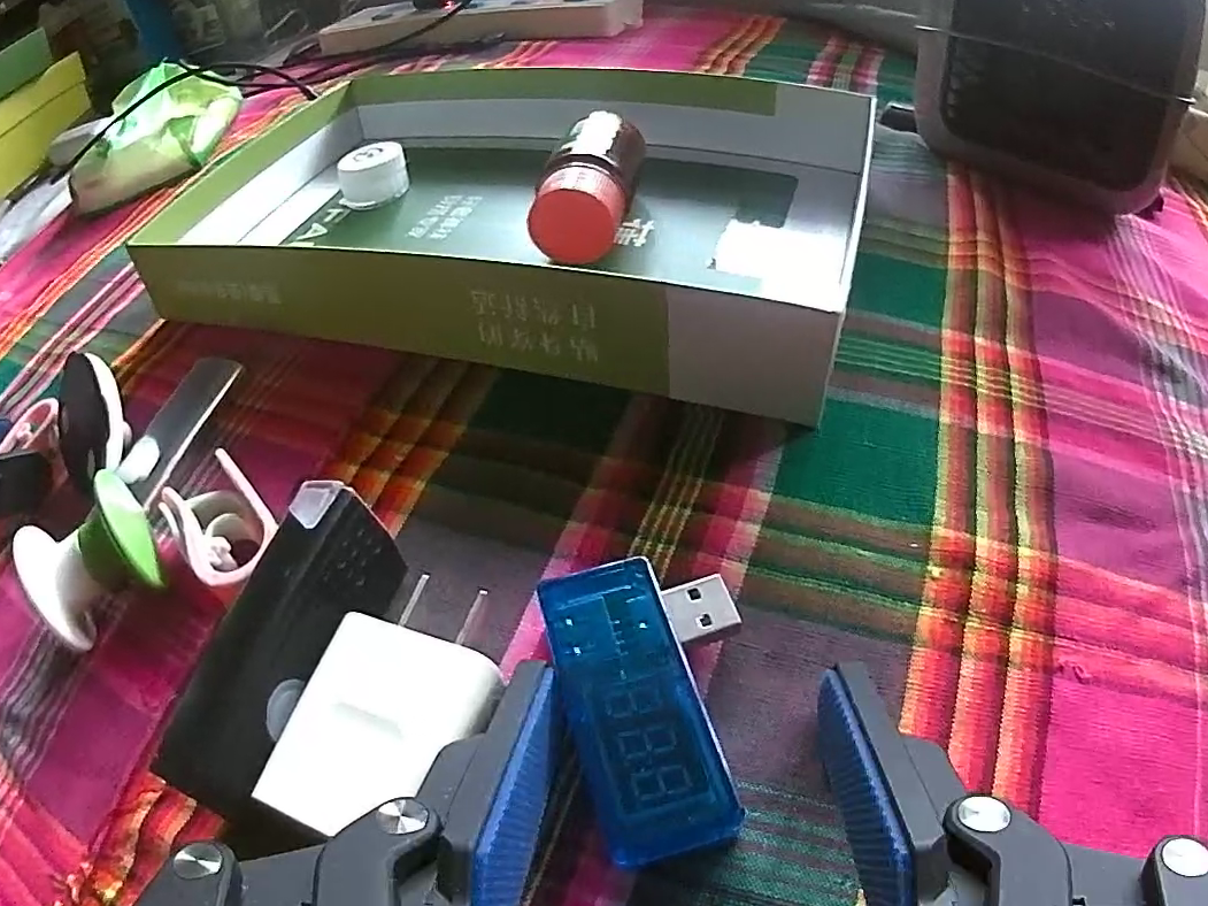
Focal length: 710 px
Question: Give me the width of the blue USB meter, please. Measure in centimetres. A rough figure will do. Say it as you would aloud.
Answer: two centimetres

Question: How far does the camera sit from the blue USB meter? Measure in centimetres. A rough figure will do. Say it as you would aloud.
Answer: eleven centimetres

